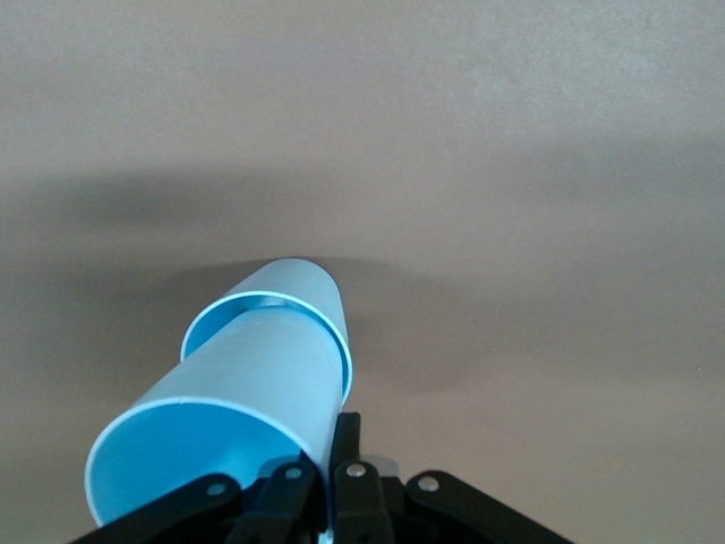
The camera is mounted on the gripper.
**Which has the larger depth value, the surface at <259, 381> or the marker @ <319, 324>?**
no marker in view

